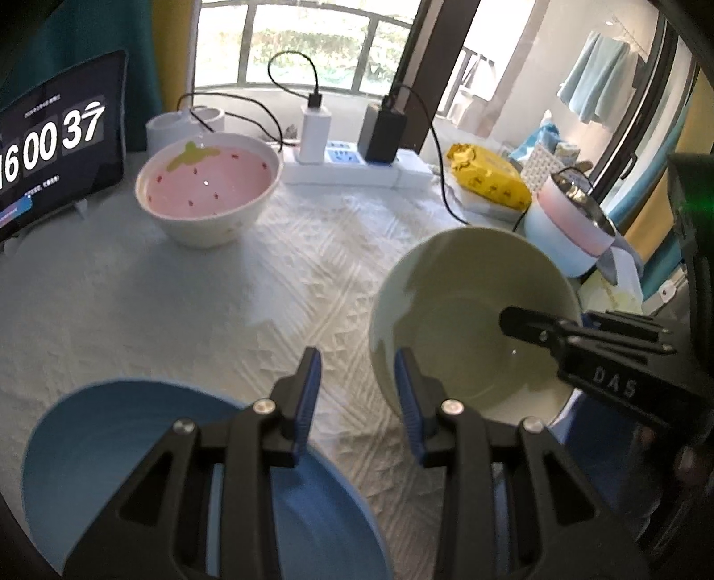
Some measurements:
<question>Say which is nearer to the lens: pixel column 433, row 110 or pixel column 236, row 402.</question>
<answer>pixel column 236, row 402</answer>
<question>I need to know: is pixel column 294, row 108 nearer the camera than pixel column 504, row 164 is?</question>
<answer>No.</answer>
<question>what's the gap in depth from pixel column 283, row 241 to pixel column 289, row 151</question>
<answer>by 0.054m</answer>
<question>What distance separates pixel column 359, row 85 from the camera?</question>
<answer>Depth: 1.509m.</answer>
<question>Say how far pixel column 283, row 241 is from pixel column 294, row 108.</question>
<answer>1.687m or so.</answer>
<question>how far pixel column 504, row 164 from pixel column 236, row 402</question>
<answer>Close to 0.424m.</answer>
